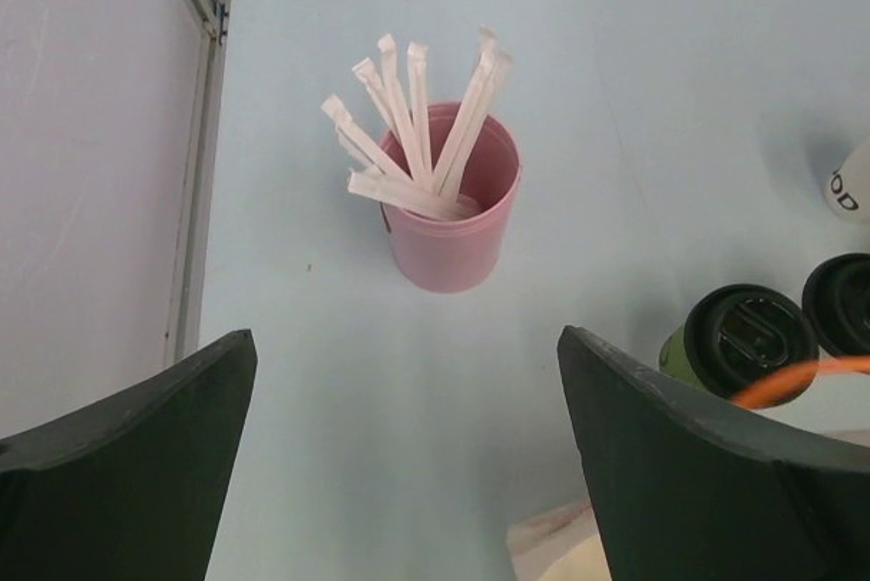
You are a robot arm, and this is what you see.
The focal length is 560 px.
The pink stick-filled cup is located 31.0 cm from the end effector's fingertips.
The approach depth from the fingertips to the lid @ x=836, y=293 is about 15.6 cm.
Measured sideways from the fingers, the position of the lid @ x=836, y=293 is 30.6 cm to the right.
